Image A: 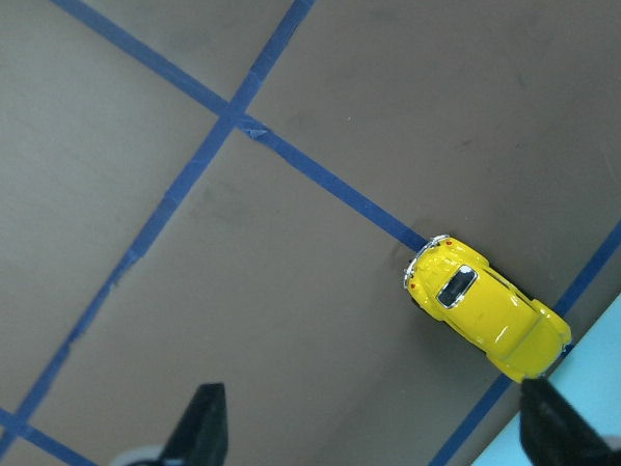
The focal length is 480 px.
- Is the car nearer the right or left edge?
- right
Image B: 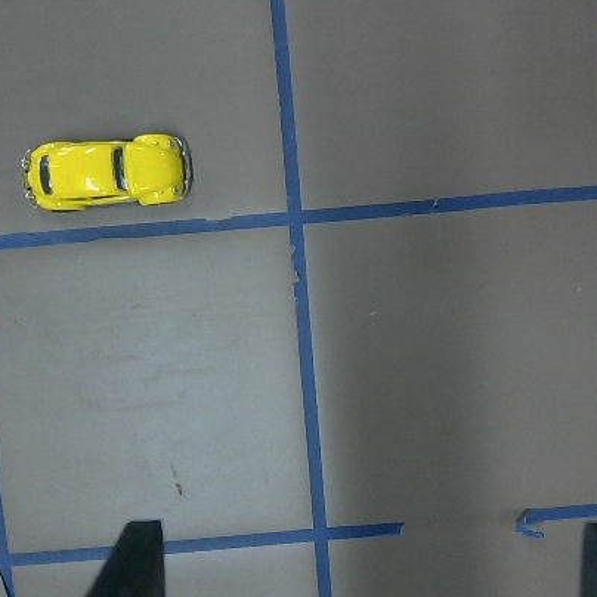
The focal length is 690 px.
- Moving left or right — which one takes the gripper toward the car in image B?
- left
